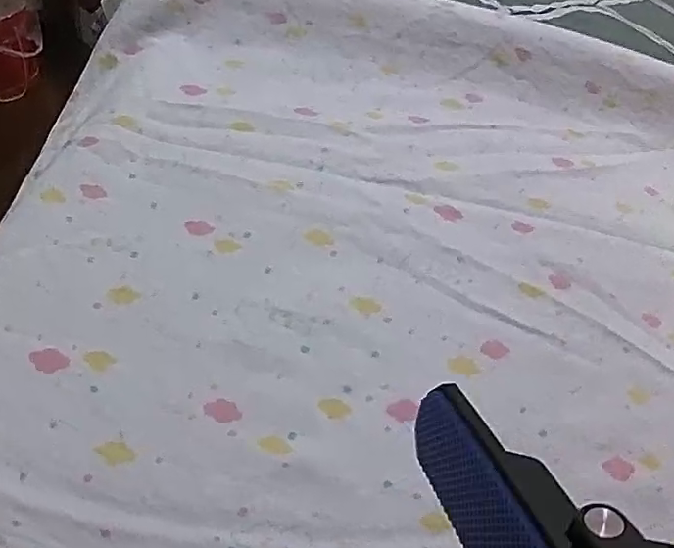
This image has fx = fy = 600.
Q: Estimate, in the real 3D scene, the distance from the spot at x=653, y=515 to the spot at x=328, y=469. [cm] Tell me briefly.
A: The distance separating the spot at x=653, y=515 and the spot at x=328, y=469 is roughly 10.3 cm.
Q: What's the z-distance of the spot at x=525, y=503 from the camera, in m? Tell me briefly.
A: In camera coordinates, the spot at x=525, y=503 has a depth of 0.083 m.
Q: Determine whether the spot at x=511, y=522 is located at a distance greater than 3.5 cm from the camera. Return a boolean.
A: True
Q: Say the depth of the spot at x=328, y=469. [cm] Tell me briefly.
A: The distance from the camera to the spot at x=328, y=469 is 15.0 cm.
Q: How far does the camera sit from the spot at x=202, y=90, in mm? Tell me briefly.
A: The distance from the camera to the spot at x=202, y=90 is 250 mm.
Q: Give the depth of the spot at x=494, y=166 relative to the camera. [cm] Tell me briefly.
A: The spot at x=494, y=166 appears at a camera distance of 24.7 cm.
